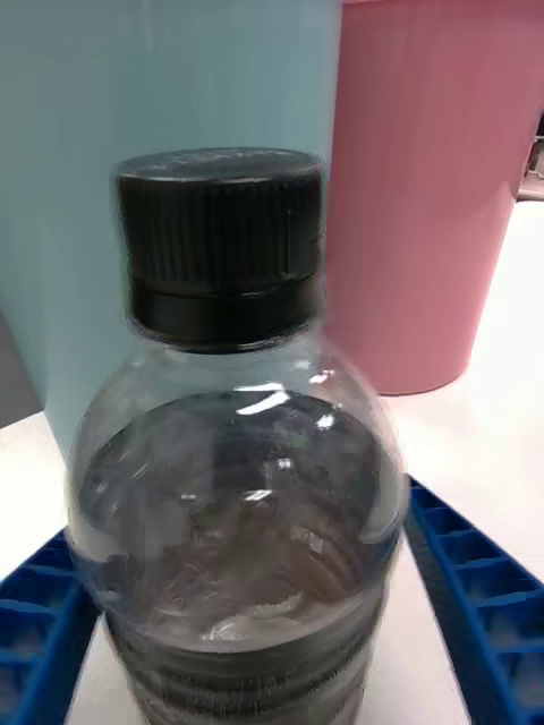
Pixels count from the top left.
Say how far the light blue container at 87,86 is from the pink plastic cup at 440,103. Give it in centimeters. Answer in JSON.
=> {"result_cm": 16.9}
